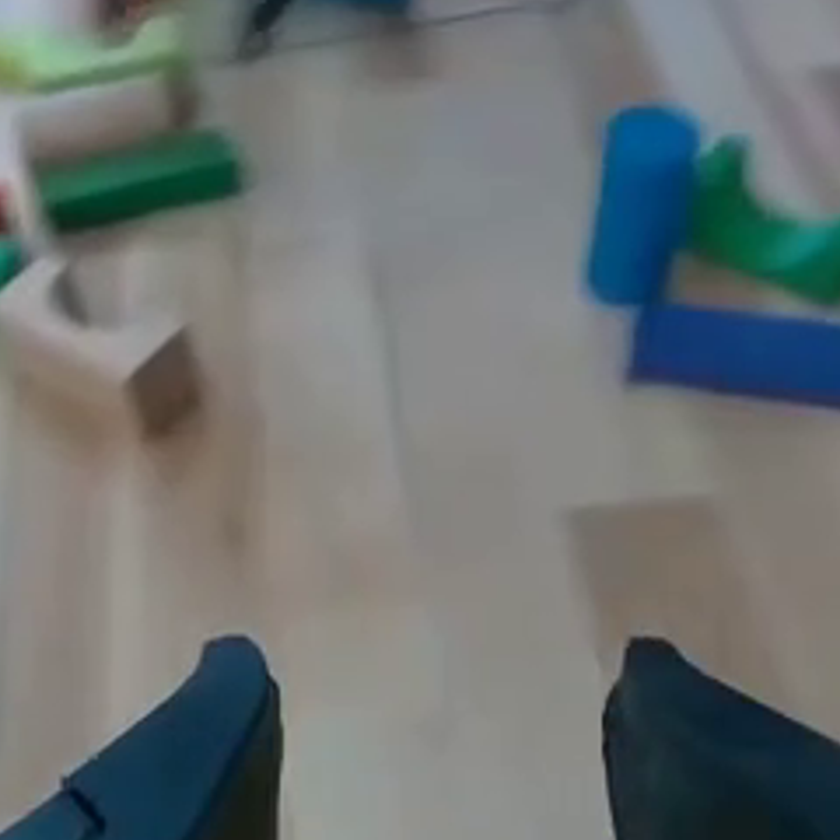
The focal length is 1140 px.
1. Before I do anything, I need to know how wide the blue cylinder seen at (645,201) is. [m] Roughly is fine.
0.03
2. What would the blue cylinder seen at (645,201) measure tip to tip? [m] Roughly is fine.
0.06
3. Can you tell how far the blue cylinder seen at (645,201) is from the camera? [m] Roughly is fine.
0.35
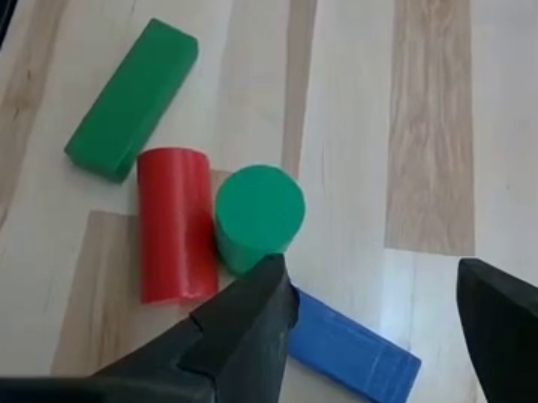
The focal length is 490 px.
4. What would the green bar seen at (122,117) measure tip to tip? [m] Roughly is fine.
0.08
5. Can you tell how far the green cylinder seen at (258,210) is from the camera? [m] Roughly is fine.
0.16
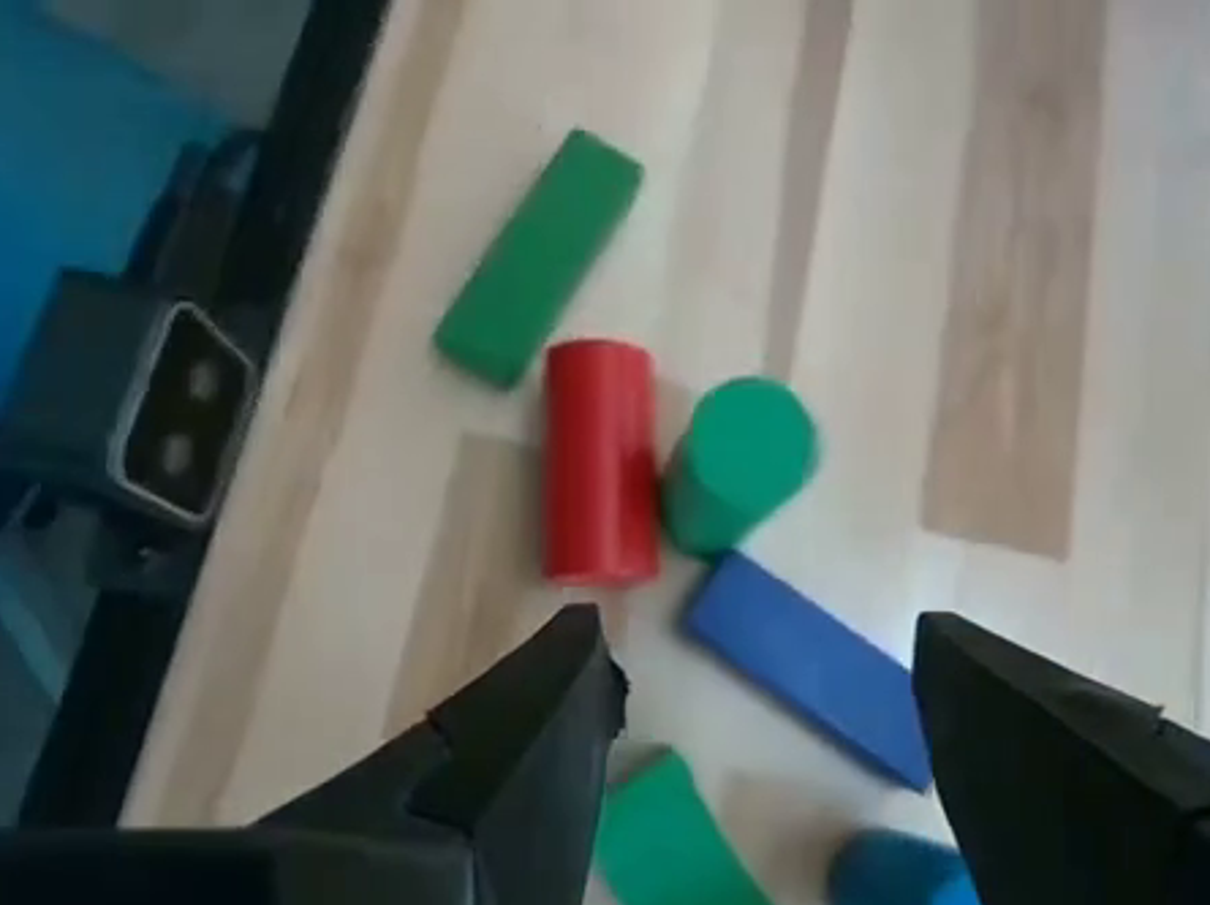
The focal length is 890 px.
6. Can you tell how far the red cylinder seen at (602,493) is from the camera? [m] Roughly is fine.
0.21
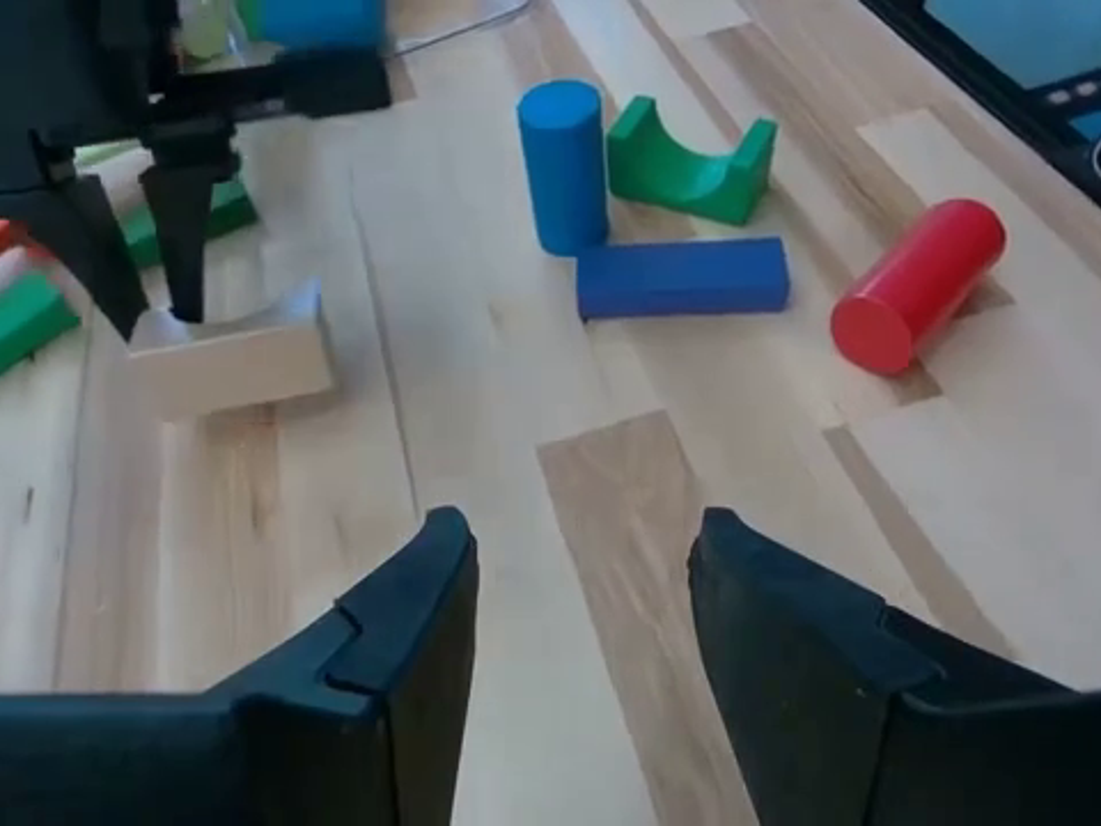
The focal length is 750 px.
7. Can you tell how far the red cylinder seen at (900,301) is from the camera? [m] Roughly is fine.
0.23
